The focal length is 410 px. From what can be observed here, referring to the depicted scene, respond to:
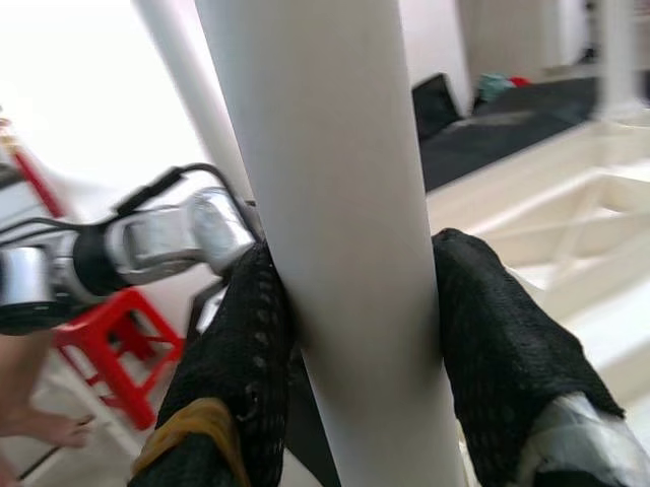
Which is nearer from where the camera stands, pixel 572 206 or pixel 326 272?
pixel 326 272

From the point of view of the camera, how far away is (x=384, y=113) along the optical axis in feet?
0.212

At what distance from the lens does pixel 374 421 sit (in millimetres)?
86

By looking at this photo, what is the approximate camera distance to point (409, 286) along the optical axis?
7.5 centimetres

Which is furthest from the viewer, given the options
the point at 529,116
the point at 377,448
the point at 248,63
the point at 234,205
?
the point at 529,116

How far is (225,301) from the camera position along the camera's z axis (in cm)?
7.6

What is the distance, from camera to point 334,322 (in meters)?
0.077

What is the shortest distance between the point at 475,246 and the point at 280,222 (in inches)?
1.61

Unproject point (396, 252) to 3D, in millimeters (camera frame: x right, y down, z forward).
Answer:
(12, 2, 72)

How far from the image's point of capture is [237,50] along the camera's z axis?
0.207 feet

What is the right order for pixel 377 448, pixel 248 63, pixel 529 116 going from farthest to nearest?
pixel 529 116 → pixel 377 448 → pixel 248 63

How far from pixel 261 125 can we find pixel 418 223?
0.106 feet

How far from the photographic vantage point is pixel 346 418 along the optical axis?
89 mm

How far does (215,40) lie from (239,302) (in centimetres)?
4.4

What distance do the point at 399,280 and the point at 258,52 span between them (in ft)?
0.145

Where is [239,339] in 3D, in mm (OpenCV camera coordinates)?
(-14, 16, 65)

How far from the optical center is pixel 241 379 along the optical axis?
0.196 ft

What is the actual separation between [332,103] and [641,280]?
13.64 inches

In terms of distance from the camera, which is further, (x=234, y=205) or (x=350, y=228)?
(x=234, y=205)

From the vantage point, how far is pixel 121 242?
310 millimetres

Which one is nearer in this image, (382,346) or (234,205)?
(382,346)

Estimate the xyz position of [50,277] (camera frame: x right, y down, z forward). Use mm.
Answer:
(-218, 30, 325)
